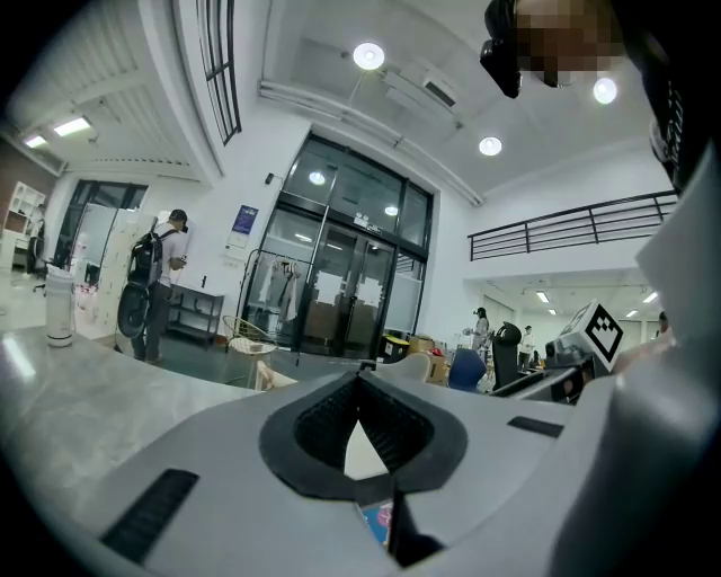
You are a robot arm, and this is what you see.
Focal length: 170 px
From the viewpoint of this photo, the point at (292, 303) is 2.2 m away.
The straight-line distance between the point at (464, 329) and the point at (316, 262) is 3.9 m.
Measured point to point, the point at (352, 134) and the point at (311, 174) are 1.2 m apart.
